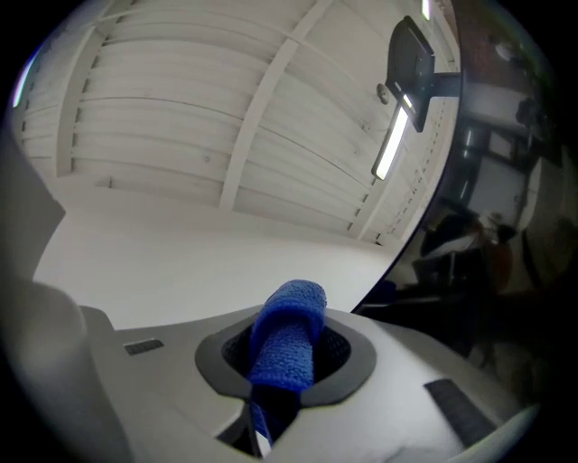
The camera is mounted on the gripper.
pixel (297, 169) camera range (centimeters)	127
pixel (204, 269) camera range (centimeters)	43
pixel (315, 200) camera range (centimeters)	155
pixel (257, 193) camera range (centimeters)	127
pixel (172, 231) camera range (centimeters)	50
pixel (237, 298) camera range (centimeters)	40
